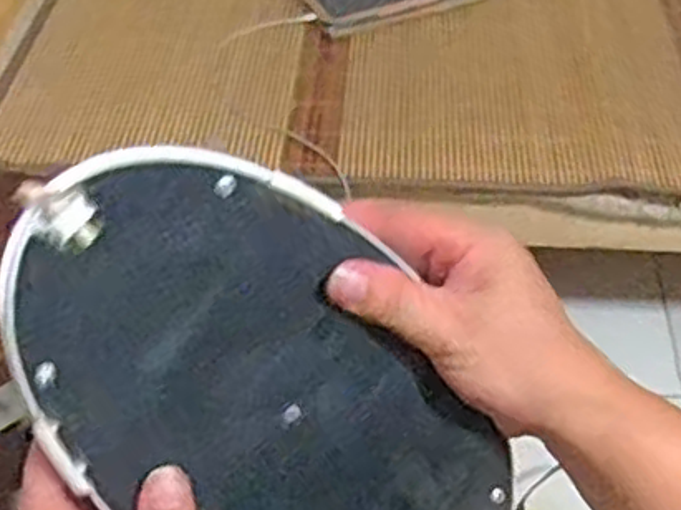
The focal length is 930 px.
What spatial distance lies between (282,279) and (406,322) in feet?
0.17

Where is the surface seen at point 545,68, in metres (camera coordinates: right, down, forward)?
(0.259, -0.235, 1.151)

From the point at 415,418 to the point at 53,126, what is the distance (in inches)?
32.19

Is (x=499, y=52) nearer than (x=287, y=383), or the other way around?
(x=287, y=383)

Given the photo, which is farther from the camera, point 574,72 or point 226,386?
point 574,72

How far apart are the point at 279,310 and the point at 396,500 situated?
0.323ft

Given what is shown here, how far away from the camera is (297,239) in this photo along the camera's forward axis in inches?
13.88

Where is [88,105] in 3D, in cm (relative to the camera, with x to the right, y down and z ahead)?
(-30.0, -18.0, 112.4)

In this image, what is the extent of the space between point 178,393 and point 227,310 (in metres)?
0.04

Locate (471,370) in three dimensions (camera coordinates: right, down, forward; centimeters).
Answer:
(5.1, 4.4, 35.6)

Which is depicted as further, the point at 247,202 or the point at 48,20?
the point at 48,20

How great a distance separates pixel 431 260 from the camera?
384 mm

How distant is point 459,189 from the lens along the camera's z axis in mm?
1016

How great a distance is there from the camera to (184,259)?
0.35 metres

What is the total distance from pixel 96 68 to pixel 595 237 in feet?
2.14

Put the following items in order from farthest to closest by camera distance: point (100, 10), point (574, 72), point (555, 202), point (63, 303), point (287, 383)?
point (100, 10) > point (574, 72) > point (555, 202) > point (287, 383) > point (63, 303)

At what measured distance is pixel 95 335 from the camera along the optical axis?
0.34m

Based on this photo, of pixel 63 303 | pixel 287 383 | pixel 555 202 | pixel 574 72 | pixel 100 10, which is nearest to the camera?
pixel 63 303

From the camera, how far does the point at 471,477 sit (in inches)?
15.46

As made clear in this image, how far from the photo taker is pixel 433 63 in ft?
3.82

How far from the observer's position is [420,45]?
3.893 feet

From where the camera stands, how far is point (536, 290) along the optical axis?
0.36 m

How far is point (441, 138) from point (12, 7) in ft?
2.00
